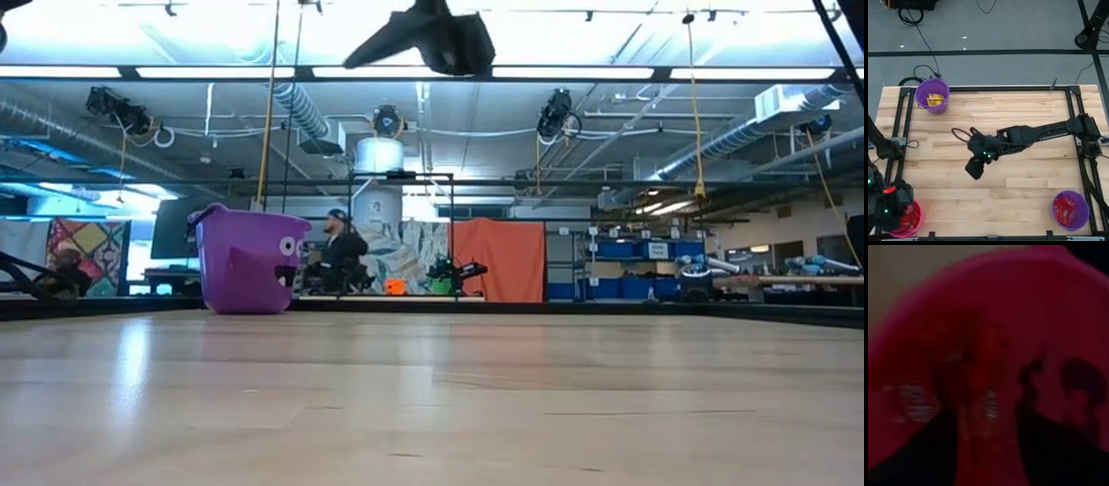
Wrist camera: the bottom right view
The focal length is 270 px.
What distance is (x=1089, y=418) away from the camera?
0.16m

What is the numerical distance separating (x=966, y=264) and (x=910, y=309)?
0.076ft

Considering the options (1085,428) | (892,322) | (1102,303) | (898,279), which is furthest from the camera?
(898,279)

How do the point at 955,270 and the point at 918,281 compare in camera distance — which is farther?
the point at 918,281

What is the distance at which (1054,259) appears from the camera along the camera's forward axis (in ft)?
0.32

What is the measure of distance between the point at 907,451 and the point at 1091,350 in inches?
4.49

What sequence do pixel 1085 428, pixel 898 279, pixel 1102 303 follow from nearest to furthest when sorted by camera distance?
pixel 1102 303, pixel 1085 428, pixel 898 279

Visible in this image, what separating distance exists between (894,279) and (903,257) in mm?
17

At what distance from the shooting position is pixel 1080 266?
0.10 meters

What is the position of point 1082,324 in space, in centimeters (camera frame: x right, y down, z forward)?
(4.6, -2.0, 13.8)

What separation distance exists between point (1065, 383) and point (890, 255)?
14.3 cm

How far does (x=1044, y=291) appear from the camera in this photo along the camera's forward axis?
4.75 inches

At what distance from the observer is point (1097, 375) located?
150mm

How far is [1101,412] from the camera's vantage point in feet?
0.50

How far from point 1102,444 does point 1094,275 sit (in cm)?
9.1

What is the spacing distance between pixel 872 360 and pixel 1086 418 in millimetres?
125

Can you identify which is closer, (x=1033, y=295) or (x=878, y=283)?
(x=1033, y=295)

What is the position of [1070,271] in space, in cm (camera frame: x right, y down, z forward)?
(3.1, -3.6, 10.5)

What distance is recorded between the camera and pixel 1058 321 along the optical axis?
5.64 inches

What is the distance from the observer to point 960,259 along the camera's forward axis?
0.661 ft

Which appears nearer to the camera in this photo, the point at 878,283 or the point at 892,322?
the point at 892,322

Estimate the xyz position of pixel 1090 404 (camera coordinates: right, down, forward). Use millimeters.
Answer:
(57, 22, 156)

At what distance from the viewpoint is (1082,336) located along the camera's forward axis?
0.14 metres
